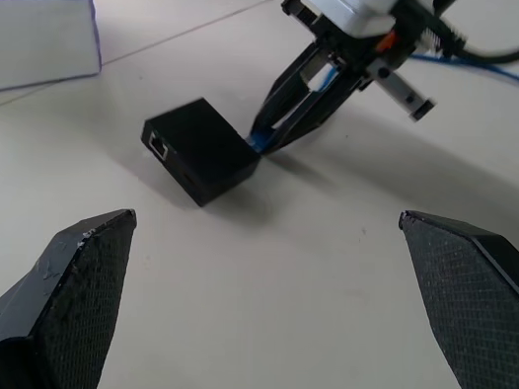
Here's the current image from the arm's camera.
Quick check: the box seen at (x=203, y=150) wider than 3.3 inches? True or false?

false

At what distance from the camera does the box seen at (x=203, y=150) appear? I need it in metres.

0.229 metres

